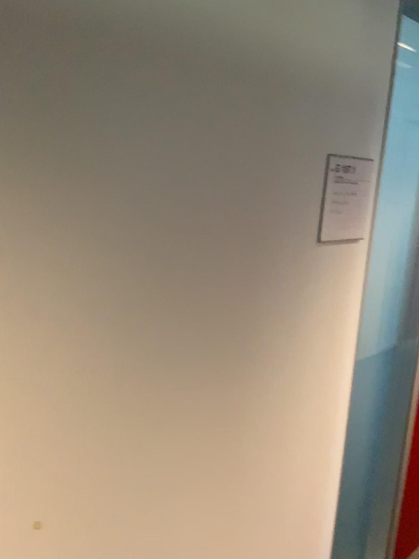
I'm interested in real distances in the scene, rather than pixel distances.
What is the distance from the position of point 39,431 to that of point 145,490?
1.01ft

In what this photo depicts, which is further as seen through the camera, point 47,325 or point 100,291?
point 100,291

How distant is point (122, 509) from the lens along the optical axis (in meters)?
1.08

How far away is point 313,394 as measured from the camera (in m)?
1.53

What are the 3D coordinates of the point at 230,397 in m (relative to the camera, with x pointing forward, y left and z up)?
(1.27, -0.05, -0.27)

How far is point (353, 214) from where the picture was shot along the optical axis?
147 centimetres

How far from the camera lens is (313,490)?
1.63m

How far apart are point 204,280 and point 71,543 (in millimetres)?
540

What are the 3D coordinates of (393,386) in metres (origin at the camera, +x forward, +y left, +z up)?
(2.06, -0.68, -0.39)

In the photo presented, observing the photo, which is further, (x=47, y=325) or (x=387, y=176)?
(x=387, y=176)

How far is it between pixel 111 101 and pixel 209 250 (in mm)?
356

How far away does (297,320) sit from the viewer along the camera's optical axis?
140 centimetres

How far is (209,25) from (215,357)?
0.65m

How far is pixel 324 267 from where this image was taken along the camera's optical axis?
1451 millimetres

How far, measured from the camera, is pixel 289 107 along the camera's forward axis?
1.23 metres

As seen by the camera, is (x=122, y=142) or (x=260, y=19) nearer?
(x=122, y=142)

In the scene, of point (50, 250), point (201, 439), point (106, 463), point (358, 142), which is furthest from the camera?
point (358, 142)

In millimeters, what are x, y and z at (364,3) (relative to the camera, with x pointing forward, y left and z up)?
(1357, -371, 661)

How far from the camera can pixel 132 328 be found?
3.34 feet

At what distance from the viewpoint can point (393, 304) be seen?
6.56 feet

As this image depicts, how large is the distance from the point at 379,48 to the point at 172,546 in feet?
4.20

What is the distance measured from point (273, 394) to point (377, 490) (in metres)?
1.07

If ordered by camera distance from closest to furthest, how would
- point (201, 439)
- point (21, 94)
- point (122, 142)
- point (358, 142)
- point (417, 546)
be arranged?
point (21, 94) → point (122, 142) → point (201, 439) → point (358, 142) → point (417, 546)
